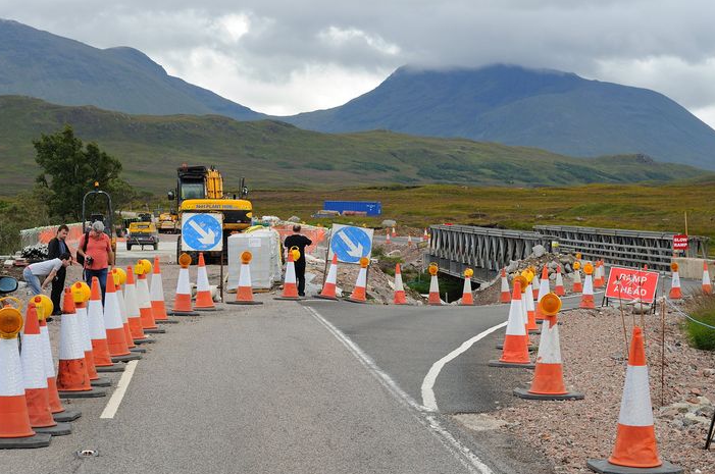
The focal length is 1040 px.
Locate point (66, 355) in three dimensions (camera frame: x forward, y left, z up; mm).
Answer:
(10350, 2901, -1181)

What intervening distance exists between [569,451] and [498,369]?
471 cm

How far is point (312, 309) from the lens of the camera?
20911 mm

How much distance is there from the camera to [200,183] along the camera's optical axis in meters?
42.7

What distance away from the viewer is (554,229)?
1957 inches

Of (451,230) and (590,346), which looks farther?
(451,230)

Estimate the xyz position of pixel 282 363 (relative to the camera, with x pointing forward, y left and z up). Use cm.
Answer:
(1278, 93, -155)

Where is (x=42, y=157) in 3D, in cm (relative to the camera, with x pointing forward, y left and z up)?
(7468, 2271, 573)

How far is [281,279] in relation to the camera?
2738cm

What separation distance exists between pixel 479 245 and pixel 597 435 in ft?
119

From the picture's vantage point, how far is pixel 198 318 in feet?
61.0

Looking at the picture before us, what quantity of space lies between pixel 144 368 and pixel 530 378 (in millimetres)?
4601

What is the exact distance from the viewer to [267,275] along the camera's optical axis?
25331 millimetres

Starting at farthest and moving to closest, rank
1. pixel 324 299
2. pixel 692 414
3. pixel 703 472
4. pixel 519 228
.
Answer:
pixel 519 228 > pixel 324 299 > pixel 692 414 > pixel 703 472

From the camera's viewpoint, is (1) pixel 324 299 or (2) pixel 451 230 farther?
(2) pixel 451 230

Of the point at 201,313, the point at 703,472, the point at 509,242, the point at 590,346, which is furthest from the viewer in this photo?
the point at 509,242

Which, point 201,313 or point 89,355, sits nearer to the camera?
point 89,355

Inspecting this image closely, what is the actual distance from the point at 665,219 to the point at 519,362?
6665 centimetres

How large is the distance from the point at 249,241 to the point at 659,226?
4830 cm

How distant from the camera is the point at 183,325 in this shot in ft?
56.9

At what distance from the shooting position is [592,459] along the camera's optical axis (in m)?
7.96

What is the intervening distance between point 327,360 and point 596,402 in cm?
372

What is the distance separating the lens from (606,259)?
4281 cm
